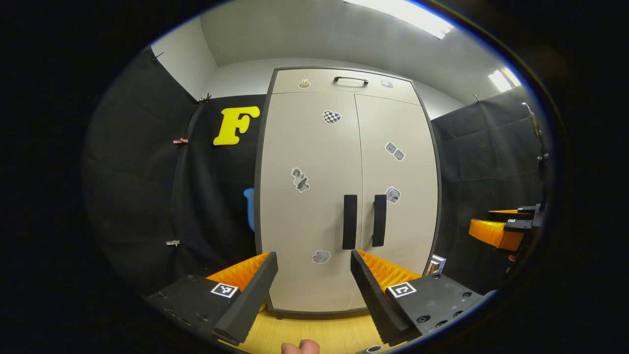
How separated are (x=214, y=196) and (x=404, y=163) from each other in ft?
3.15

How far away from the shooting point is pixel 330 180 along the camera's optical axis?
377 millimetres

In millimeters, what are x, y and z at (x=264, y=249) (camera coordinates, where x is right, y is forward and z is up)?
(-128, 356, -206)

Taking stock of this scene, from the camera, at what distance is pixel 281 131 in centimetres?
39.9

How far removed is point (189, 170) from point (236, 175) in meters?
0.34

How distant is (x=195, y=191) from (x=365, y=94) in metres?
1.04

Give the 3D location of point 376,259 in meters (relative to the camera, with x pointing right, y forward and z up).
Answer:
(0.056, 0.115, -0.081)

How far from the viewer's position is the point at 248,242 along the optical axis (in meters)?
0.82

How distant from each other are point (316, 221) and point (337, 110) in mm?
343

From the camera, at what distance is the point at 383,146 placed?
38.4cm

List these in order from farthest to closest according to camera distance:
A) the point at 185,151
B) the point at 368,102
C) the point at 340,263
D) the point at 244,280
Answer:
the point at 185,151
the point at 368,102
the point at 340,263
the point at 244,280

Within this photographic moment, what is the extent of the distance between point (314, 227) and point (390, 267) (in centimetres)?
27.7

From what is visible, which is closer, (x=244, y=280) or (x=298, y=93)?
(x=244, y=280)

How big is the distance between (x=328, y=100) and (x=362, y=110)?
0.11 meters

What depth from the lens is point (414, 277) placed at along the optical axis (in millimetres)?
73

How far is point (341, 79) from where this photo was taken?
425mm

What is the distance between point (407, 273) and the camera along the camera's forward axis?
8.1 centimetres

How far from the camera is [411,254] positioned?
33.6 cm

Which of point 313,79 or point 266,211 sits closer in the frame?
point 266,211

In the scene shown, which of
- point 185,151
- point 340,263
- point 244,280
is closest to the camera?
point 244,280

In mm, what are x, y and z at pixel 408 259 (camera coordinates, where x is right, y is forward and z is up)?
(273, 336, -261)

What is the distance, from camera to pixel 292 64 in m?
1.09

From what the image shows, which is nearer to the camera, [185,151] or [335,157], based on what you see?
[335,157]
